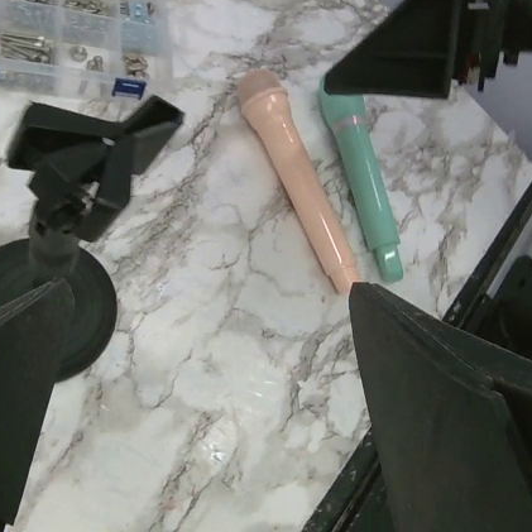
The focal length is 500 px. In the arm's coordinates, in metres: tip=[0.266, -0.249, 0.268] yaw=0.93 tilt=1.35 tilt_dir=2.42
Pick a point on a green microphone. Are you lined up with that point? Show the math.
Green microphone: pixel (341, 111)
Where the gripper would land if it went straight down: (104, 403)
Gap right in the picture ≈ 0.207 m
Gap up in the picture ≈ 0.301 m
Picture right, in the arm's axes = (cos(yaw), sin(yaw)) = (cos(0.93), sin(0.93)) = (0.598, 0.802)
Picture up, in the arm's axes = (-sin(yaw), cos(yaw)) = (-0.802, 0.598)
Move = gap right × picture right + gap up × picture up = 0.207 × (0.598, 0.802) + 0.301 × (-0.802, 0.598) = (-0.118, 0.346) m
Goal = tip + move = (0.266, -0.249) + (-0.118, 0.346) = (0.148, 0.097) m
Length of the move = √((-0.118)² + 0.346²) = 0.366 m
Lined up (within 0.02 m)? 0.366 ≥ 0.02, so no
